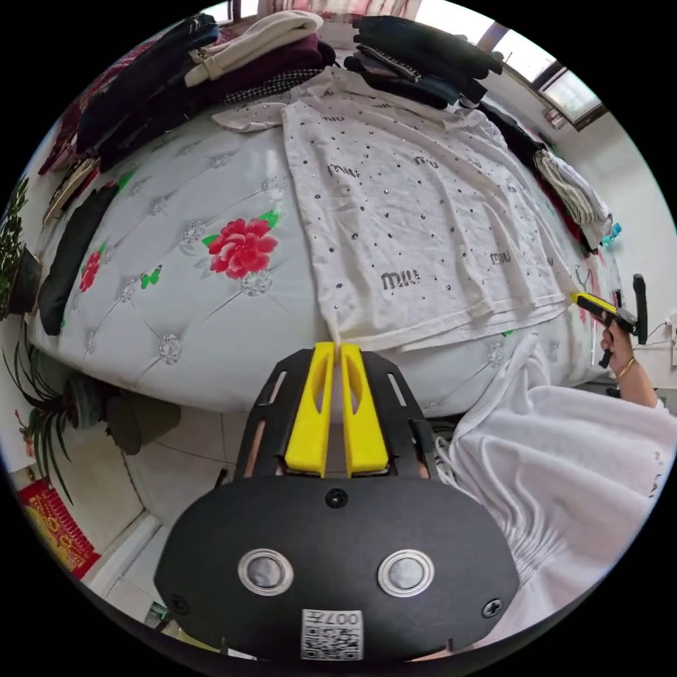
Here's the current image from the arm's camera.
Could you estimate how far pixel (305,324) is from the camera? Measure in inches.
7.3 inches.
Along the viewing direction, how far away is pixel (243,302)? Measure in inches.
7.1 inches.
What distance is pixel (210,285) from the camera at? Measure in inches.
7.0 inches.
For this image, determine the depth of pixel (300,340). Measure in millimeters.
185 millimeters.
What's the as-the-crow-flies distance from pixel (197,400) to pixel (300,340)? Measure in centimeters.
13.4 centimeters.
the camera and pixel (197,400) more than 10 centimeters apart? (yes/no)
Yes.
